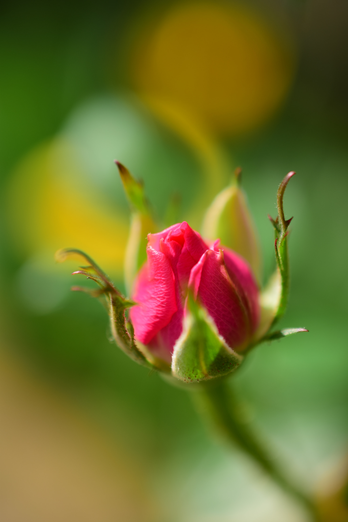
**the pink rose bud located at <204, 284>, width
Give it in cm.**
1.9 centimeters

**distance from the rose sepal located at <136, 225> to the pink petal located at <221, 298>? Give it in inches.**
0.9 inches

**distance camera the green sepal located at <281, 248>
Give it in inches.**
3.8 inches

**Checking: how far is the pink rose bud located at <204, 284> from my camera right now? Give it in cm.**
9.6 centimeters

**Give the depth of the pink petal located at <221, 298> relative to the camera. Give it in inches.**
3.8 inches

